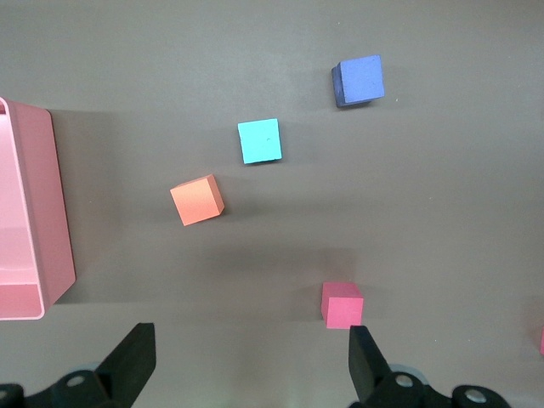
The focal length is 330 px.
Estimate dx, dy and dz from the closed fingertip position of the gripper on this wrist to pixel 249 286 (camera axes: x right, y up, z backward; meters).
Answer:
(-0.036, -0.081, -0.438)

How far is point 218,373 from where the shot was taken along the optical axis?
0.641 metres

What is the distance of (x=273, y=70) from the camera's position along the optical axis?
522 mm

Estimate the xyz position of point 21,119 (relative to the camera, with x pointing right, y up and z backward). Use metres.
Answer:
(-0.352, 0.123, -0.455)

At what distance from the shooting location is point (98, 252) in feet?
1.909

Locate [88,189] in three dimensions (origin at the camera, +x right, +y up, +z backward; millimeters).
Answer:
(-316, 30, -556)

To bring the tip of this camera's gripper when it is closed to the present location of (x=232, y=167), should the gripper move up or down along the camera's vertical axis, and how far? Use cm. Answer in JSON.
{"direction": "up", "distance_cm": 13.1}

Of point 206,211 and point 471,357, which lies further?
point 471,357

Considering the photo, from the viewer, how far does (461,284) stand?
0.611 m

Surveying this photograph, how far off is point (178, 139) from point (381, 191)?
35.3cm

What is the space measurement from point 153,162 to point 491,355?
2.424 ft

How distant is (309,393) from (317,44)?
0.644 m

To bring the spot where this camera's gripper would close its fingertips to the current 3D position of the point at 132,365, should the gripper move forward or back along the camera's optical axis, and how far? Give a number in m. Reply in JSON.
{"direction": "back", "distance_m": 0.039}

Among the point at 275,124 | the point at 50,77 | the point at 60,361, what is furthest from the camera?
the point at 60,361

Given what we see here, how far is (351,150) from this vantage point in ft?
1.812

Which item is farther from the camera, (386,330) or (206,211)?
(386,330)

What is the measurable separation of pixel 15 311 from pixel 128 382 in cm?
53.2

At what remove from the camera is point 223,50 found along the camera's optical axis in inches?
20.21

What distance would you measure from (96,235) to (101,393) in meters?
0.541

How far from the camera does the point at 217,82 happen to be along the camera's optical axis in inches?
20.61

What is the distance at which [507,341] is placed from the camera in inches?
25.22

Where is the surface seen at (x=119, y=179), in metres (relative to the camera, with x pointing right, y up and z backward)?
(-0.262, 0.047, -0.554)

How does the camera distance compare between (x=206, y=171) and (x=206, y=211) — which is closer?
(x=206, y=211)

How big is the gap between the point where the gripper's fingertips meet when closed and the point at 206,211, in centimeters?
35.9

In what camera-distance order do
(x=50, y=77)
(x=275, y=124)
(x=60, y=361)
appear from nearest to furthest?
(x=275, y=124)
(x=50, y=77)
(x=60, y=361)

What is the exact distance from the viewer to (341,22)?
508 millimetres

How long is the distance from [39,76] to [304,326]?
61.8cm
